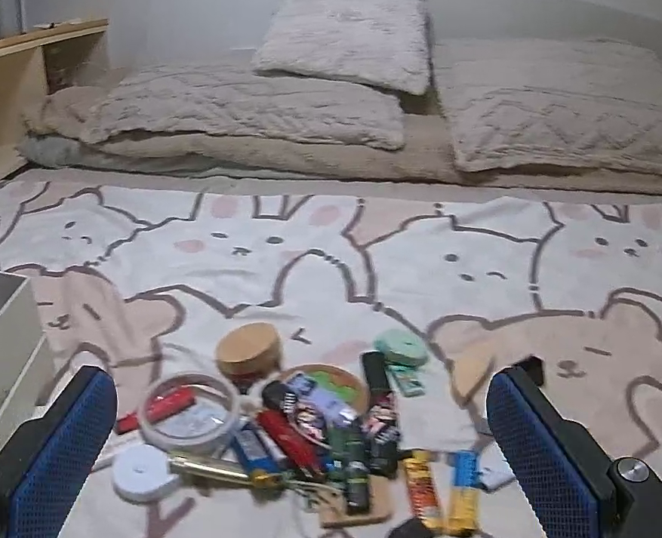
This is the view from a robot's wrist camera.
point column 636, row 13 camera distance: 101.7 cm.
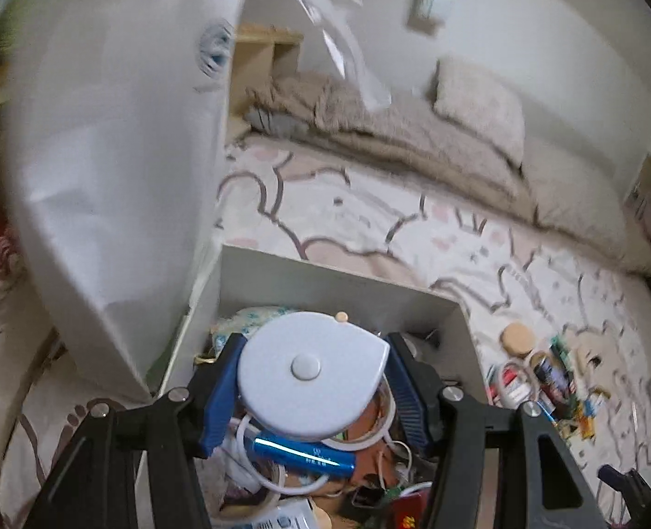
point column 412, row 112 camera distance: 71.4 cm.
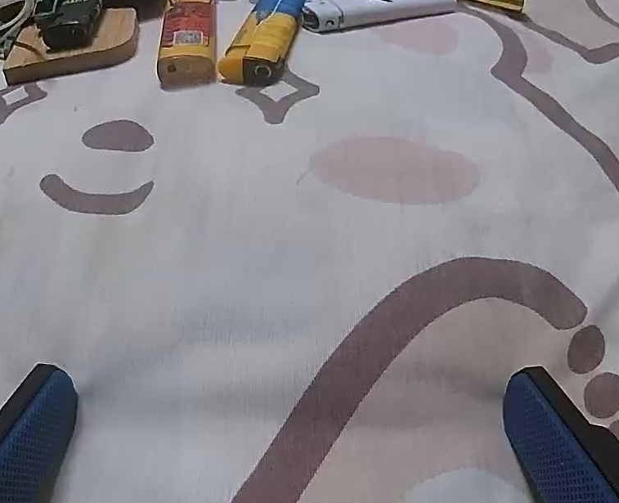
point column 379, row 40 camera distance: 18.8 cm.
